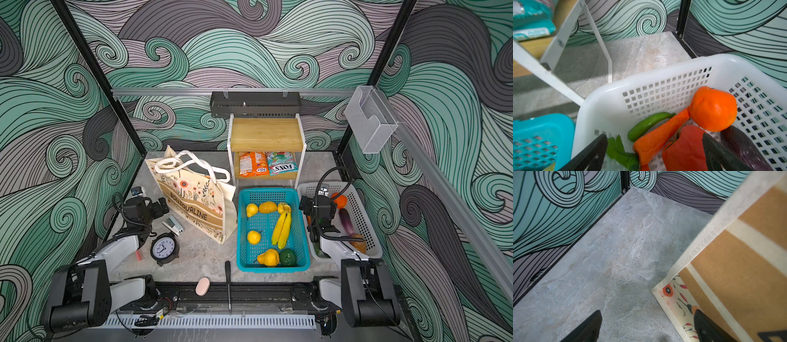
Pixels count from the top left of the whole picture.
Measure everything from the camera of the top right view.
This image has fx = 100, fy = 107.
1. How far do the fingertips need to slide left or right to match up with the white basket at pixel [605, 107]? (Unit: centimeters)
Left 6.3 centimetres
2. how much further forward from the gripper tips to the white basket at pixel [605, 107]
(Unit: centimeters)
About 4.0 centimetres
3. I'd like to know the vertical offset, gripper frame, from my fingers' line to the white basket at pixel [605, 107]. (Unit: centimeters)
Up 0.5 centimetres
